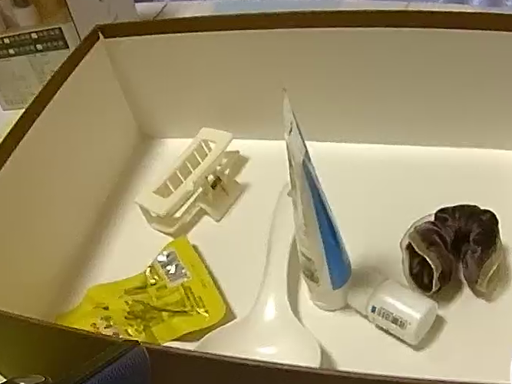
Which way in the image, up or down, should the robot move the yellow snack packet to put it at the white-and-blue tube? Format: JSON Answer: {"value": "up"}
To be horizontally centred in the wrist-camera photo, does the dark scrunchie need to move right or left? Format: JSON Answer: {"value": "left"}
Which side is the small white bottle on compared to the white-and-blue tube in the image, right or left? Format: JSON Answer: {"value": "right"}
